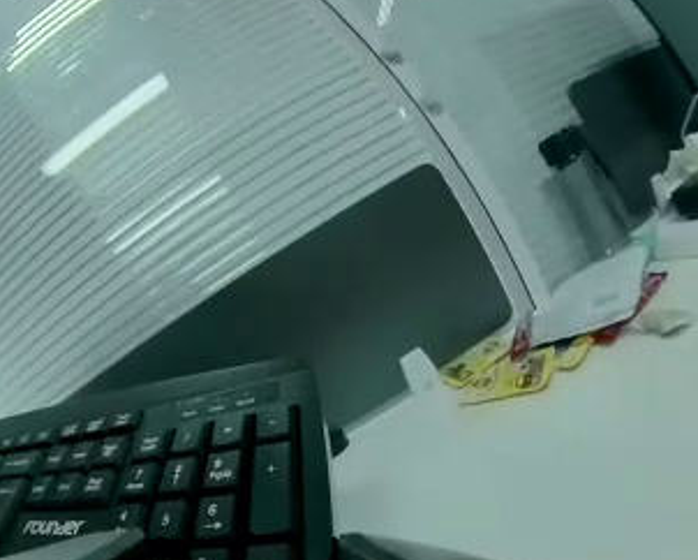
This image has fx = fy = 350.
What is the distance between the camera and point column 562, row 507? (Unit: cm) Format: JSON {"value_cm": 18.0}
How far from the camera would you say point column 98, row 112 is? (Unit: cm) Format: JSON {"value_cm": 42.6}
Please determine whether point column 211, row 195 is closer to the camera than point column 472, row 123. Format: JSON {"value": true}
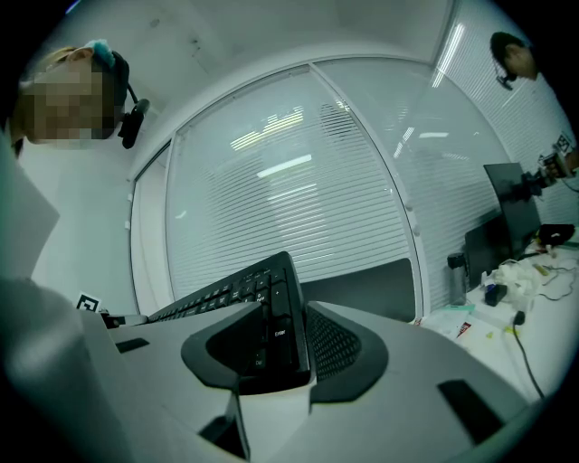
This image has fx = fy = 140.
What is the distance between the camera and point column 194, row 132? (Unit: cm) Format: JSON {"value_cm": 76.7}
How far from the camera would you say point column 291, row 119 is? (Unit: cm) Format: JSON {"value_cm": 56.2}
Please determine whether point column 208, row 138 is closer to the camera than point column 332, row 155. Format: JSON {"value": false}
